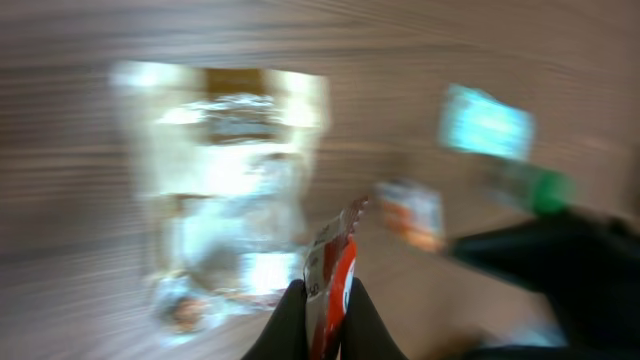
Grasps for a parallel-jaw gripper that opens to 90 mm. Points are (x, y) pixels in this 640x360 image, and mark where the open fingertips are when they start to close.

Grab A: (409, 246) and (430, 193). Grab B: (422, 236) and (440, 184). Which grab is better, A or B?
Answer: A

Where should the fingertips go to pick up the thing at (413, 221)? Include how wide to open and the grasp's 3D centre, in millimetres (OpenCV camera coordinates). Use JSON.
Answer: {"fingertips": [[412, 253], [422, 183]], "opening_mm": 89, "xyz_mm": [115, 46, 389]}

